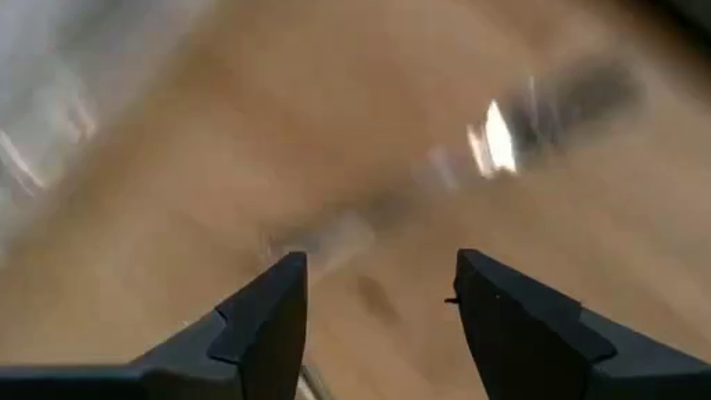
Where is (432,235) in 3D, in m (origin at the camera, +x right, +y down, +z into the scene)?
(0.038, 0.018, 0.225)

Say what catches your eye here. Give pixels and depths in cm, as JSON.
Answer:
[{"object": "blurred fork", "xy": [456, 172], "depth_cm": 22.6}]

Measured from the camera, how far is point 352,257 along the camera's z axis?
0.725 ft

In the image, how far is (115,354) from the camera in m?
0.211

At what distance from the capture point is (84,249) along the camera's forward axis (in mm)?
209

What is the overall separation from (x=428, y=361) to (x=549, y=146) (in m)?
0.124

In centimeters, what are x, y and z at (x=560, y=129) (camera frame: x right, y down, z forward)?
(10.4, -3.6, 23.0)

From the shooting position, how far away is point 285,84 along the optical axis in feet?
0.715

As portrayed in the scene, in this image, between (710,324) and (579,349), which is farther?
(710,324)

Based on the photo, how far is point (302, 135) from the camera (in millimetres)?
219

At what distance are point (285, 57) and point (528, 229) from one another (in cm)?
14.9

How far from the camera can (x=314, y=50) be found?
0.219 meters

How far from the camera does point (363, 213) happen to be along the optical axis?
221mm

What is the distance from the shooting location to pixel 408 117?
0.224 m

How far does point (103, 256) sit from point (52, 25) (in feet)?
0.365

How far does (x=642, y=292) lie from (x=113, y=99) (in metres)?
0.283

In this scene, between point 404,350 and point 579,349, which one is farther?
point 404,350
